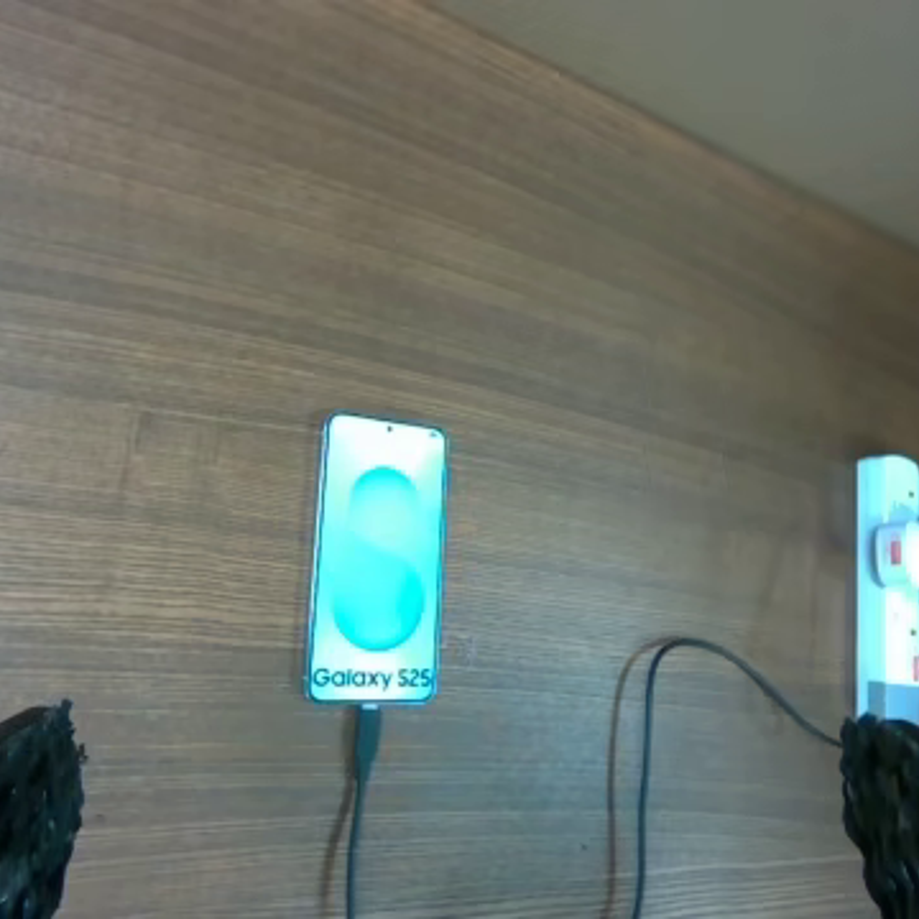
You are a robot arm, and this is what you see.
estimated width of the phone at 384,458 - 6.9 cm.
